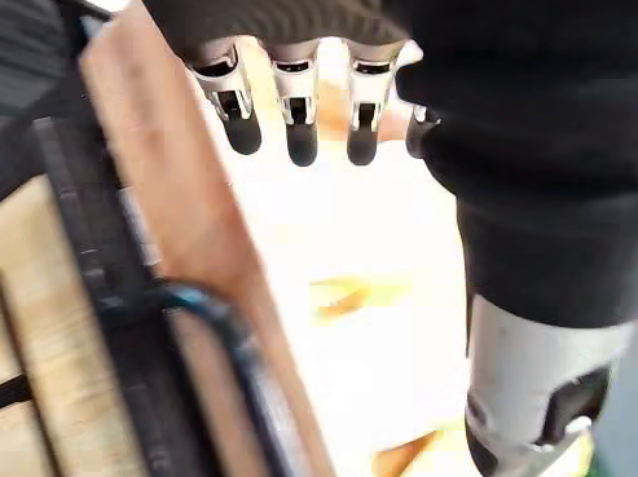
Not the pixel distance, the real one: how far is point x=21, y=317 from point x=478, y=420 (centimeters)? 25.4cm.
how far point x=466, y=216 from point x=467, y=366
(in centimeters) 3.4cm.
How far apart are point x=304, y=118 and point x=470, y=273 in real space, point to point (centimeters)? 12.1cm.
